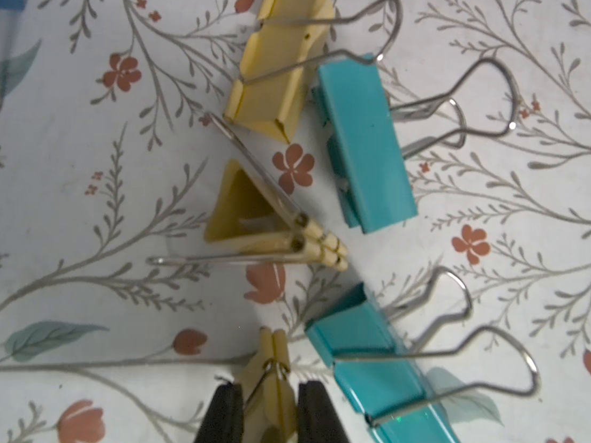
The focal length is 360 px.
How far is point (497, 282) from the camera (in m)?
0.138
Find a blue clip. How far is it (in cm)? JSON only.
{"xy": [366, 153], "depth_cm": 11.1}
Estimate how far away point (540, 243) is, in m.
0.141
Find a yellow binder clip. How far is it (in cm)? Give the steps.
Location: (281, 58)
Edges: (283, 142), (333, 7)
Apparent size = sqrt((333 - 283)**2 + (142 - 7)**2) = 144 px
Real size ~ 4.9 cm
Distance = focal length * real size / apparent size = 360 * 4.9 / 144 = 12.3 cm
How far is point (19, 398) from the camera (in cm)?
11.5
